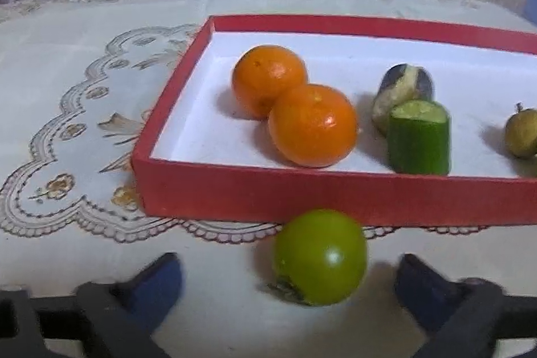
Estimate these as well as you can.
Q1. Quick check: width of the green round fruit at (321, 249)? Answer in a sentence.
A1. The width of the green round fruit at (321, 249) is 3.3 cm.

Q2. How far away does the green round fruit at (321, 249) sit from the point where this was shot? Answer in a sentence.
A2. In this image, the depth of the green round fruit at (321, 249) is roughly 14.1 cm.

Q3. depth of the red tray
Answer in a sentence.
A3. Measured from the camera, the red tray is 16.8 cm away.

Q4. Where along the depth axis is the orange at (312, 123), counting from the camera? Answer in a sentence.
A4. Along the camera's viewing axis, the orange at (312, 123) is 20.1 cm out.

